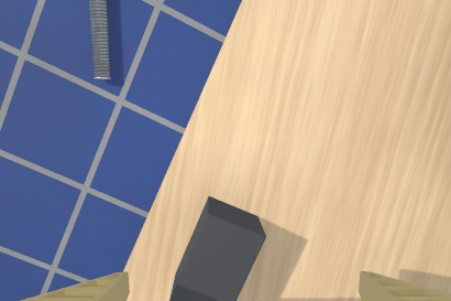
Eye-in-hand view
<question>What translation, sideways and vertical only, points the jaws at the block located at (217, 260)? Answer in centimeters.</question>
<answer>Left 1.3 centimetres, then up 0.6 centimetres</answer>
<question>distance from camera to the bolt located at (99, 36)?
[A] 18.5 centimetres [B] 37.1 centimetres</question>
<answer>A</answer>
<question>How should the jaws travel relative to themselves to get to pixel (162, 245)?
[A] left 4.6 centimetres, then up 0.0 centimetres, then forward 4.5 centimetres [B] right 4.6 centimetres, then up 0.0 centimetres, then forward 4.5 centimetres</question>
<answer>A</answer>
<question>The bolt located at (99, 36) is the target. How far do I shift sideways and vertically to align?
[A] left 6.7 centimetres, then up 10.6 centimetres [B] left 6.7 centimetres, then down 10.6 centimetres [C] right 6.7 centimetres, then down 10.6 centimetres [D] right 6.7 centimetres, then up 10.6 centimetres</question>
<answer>A</answer>
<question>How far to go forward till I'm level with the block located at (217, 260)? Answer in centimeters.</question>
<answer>1.0 centimetres</answer>
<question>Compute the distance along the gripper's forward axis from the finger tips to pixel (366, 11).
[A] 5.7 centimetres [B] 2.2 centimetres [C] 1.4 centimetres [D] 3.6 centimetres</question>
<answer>A</answer>
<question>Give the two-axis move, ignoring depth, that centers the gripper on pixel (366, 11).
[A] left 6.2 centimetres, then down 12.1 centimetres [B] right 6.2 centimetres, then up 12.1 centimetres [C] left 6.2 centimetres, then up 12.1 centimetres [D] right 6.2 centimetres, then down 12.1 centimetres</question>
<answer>B</answer>
